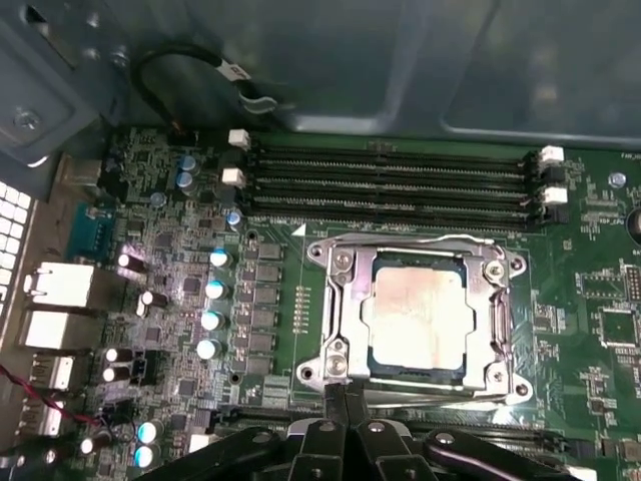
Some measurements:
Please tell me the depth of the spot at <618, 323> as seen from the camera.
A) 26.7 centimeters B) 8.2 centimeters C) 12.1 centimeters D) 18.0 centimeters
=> D
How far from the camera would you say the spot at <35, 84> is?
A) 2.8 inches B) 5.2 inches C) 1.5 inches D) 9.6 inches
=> B
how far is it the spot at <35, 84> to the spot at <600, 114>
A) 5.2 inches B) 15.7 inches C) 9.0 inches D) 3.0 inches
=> C
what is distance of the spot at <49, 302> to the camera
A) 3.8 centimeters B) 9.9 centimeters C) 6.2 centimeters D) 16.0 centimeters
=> D
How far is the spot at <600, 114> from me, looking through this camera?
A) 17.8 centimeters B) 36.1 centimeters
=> A
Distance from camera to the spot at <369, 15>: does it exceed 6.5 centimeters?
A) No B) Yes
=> B
